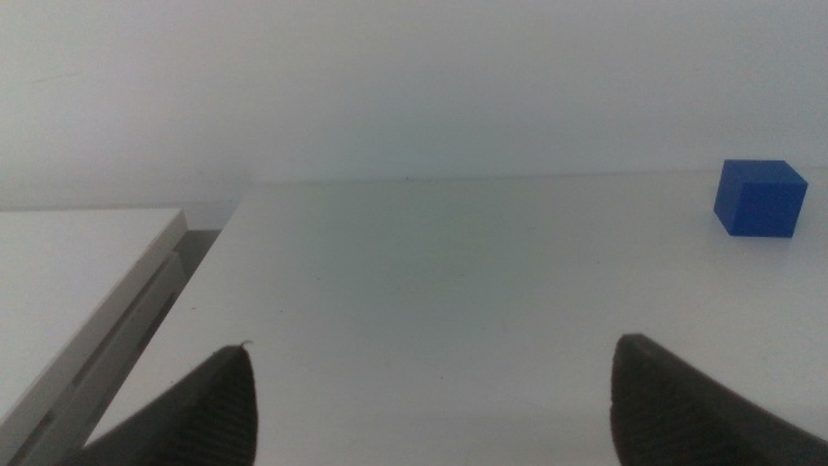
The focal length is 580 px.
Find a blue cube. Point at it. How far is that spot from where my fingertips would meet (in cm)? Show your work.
Where the fingertips would meet: pixel (438, 377), depth ≈ 11.9 cm
Blue cube: pixel (760, 198), depth ≈ 47.9 cm
Ahead = object depth - fingertip depth = 47.9 - 11.9 = 36.0 cm
Right of the fingertips ≈ 27.3 cm
Down from the fingertips ≈ -5.9 cm
Straight-line distance = sqrt(ahead^2 + right^2 + down^2) = sqrt(36.0^2 + 27.3^2 + (-5.9)^2) = 45.6 cm
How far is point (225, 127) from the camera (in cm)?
62.4
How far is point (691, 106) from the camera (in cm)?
58.9
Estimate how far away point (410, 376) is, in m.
0.371
